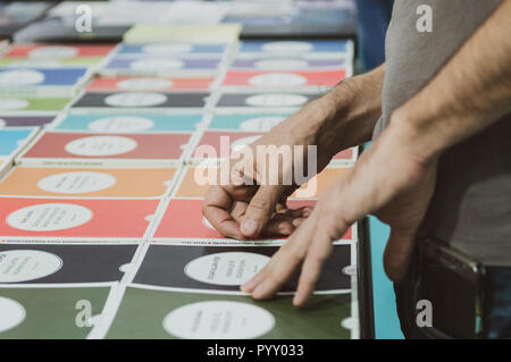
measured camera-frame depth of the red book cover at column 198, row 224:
1024 millimetres
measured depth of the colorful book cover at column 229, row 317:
858 millimetres
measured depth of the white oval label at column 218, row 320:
853 millimetres
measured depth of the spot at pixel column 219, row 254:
962 millimetres
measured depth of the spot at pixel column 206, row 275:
923 millimetres
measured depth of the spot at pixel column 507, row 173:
885 millimetres
